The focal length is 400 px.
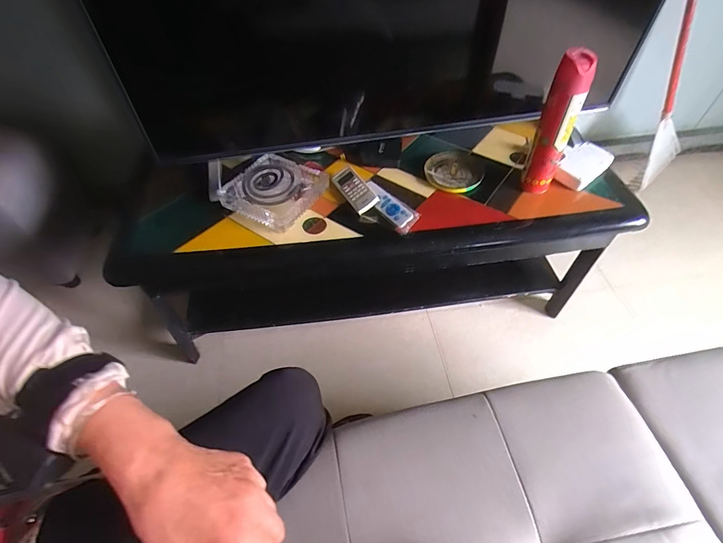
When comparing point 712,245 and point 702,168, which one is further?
point 702,168

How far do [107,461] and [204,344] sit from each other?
2.896ft

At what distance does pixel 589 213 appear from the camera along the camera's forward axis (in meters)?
0.865

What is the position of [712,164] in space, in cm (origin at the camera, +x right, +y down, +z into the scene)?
(155.0, -47.4, 175.4)

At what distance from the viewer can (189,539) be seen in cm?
28.6

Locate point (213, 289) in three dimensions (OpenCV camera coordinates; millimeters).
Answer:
(-311, 38, 833)

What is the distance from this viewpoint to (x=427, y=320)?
46.10 inches

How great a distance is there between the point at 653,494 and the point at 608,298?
2.804 feet

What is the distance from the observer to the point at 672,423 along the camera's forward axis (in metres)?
0.579

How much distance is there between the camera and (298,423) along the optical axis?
0.517 metres

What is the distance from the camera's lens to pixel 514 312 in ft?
4.015

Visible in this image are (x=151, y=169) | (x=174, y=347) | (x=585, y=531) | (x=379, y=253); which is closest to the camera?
(x=585, y=531)

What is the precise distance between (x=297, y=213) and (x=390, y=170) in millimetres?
264

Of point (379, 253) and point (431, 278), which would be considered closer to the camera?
point (379, 253)

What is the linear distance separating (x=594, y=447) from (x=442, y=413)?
0.197 metres

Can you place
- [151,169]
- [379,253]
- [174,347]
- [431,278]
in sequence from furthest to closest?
[151,169] → [174,347] → [431,278] → [379,253]

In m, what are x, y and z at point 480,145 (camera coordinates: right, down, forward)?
(0.311, -0.330, 1.040)

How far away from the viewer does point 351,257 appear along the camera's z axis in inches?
32.17

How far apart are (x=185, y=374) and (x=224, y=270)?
50.8cm

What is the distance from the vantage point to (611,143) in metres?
1.656

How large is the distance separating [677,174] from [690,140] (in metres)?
0.304

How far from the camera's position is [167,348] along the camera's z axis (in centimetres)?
114.7
